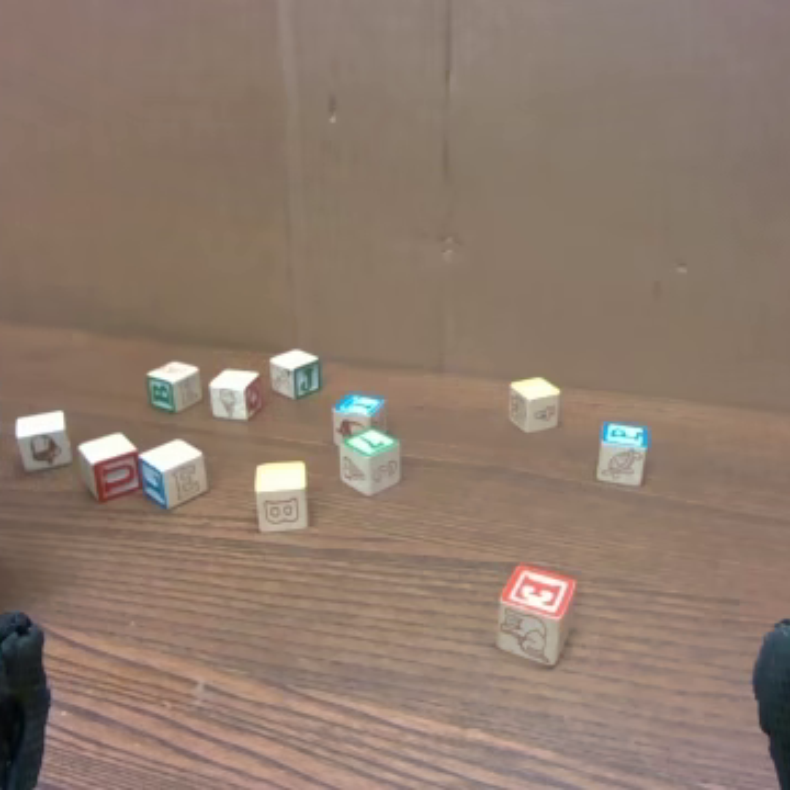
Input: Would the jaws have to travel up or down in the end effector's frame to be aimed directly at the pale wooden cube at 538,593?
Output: It's down in the gripper's frame.
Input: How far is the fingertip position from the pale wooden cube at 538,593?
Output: Distance is 25.4 cm.
